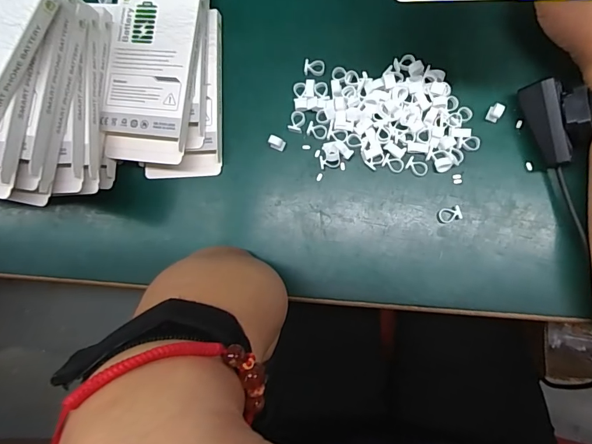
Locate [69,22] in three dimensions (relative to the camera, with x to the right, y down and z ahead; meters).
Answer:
(-0.160, -0.142, 0.291)

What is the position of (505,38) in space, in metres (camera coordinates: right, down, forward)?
(0.187, -0.164, 0.345)

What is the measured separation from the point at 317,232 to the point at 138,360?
9.36 inches

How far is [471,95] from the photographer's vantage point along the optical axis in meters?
0.339

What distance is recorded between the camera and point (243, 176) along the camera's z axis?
37.2cm

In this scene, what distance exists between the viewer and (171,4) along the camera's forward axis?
1.140 ft

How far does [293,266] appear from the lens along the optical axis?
357mm

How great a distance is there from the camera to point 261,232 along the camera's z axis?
36.2cm

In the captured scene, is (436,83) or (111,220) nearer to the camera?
(436,83)

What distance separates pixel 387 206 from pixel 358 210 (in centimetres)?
2.6

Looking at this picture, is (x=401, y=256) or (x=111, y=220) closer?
(x=401, y=256)

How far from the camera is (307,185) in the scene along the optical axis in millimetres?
360

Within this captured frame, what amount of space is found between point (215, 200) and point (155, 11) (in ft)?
0.554

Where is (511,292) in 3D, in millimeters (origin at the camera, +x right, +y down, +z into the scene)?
(180, 59, 324)

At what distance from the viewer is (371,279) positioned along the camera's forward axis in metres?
0.345

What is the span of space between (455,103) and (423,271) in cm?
14.7

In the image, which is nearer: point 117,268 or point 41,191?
point 41,191

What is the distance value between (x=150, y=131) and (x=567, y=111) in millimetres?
331

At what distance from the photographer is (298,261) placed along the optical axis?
1.167 ft

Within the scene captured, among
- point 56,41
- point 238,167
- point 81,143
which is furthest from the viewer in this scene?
point 238,167

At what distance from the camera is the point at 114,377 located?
0.128 m

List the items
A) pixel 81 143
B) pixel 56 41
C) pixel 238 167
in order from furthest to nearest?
pixel 238 167, pixel 81 143, pixel 56 41

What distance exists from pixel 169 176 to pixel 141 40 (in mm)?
119
